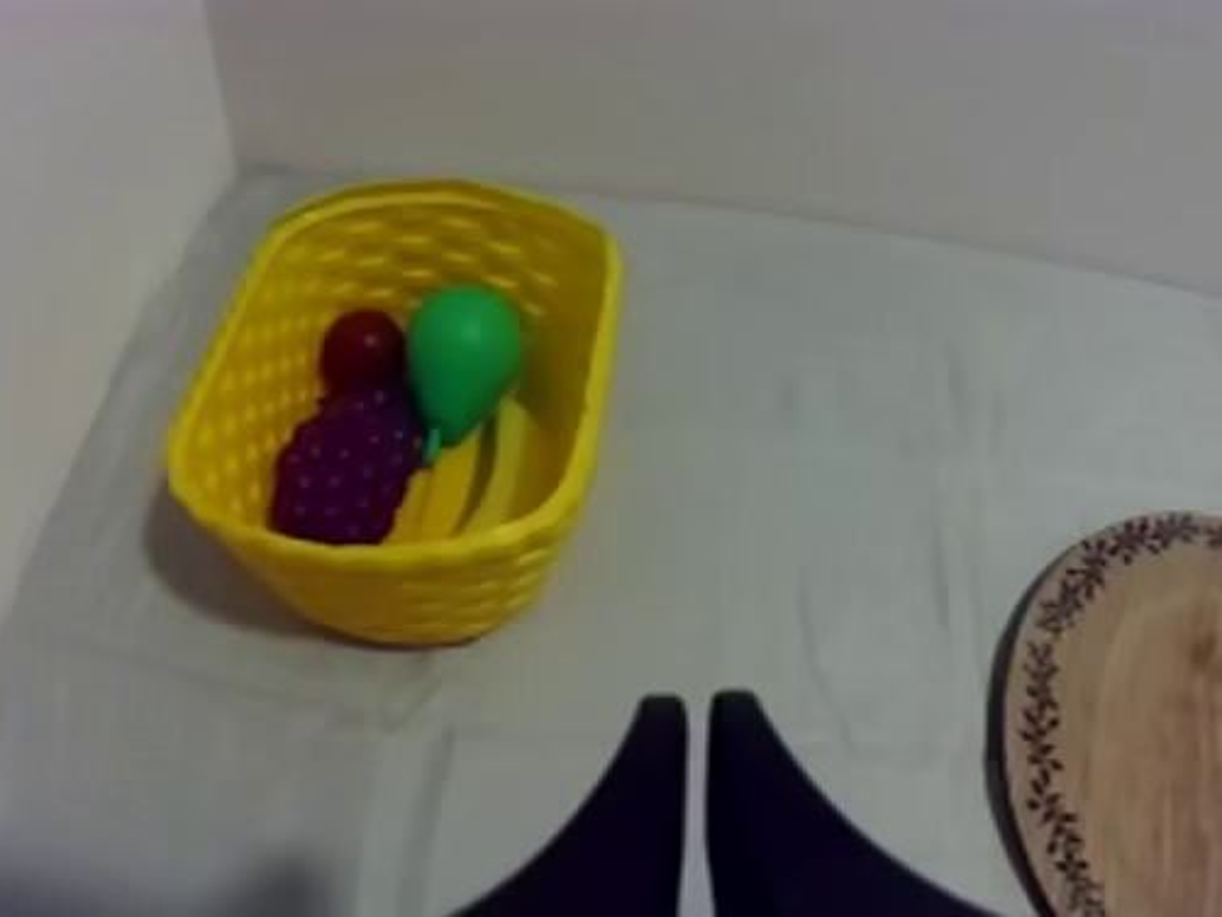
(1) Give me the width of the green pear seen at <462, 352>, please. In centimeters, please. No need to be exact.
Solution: 6cm.
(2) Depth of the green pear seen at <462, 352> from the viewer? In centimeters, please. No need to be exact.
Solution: 47cm.
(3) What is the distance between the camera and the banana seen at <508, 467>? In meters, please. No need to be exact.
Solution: 0.50m.
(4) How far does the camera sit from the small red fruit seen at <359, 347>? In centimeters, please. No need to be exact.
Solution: 48cm.
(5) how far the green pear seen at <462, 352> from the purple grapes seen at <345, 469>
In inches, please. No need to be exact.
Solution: 3in.
